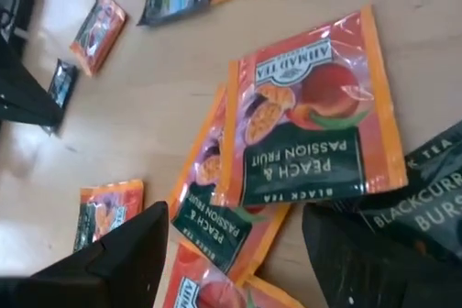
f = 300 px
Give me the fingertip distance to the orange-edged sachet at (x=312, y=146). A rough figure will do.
Roughly 3 centimetres.
